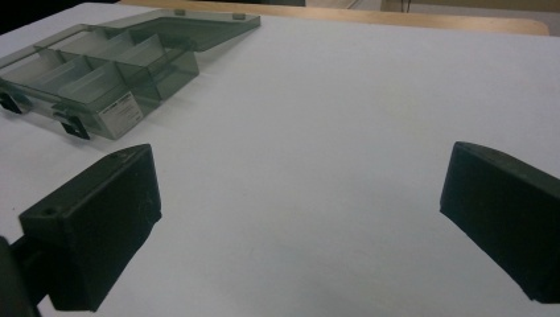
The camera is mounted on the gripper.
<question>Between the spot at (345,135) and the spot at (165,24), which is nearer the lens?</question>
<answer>spot at (345,135)</answer>
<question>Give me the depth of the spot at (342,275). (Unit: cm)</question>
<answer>15</answer>
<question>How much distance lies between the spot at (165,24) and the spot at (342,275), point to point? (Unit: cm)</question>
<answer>45</answer>
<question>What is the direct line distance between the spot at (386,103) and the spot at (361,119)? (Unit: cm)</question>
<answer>3</answer>
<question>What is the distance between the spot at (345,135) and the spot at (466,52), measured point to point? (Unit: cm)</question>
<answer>18</answer>
